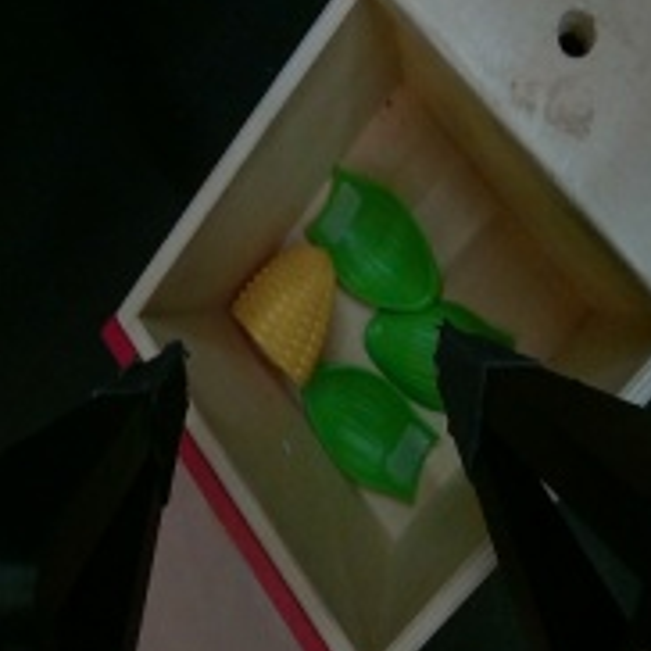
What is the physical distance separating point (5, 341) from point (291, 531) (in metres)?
0.21

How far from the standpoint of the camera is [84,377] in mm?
281

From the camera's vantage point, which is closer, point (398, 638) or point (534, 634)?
point (534, 634)

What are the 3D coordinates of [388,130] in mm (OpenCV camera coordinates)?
(28, -66, 255)

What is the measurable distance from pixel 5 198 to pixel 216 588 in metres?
0.20

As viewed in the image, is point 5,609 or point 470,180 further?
point 470,180

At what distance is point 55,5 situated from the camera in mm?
295

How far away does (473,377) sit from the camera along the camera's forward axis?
12.7 centimetres

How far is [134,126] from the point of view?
0.925 ft

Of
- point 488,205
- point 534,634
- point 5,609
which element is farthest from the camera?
point 488,205

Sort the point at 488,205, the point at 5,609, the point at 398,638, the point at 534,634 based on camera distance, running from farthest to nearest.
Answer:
the point at 488,205 > the point at 398,638 > the point at 534,634 > the point at 5,609

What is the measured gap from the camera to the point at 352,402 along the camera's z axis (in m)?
0.24

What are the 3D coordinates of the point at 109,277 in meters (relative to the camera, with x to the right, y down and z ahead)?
(-0.112, -0.019, 0.281)

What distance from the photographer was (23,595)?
2.68 inches

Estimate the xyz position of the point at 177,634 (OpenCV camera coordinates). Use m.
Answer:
(-0.071, 0.111, 0.267)

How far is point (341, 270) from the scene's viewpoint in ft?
0.79

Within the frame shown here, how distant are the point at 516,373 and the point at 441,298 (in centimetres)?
12.7

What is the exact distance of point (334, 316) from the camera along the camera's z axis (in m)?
0.25

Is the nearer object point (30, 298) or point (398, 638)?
point (398, 638)

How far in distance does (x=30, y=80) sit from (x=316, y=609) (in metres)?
0.27

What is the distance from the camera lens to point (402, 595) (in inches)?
7.16

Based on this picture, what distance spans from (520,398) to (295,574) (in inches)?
3.30

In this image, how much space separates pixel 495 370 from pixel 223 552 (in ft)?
0.60
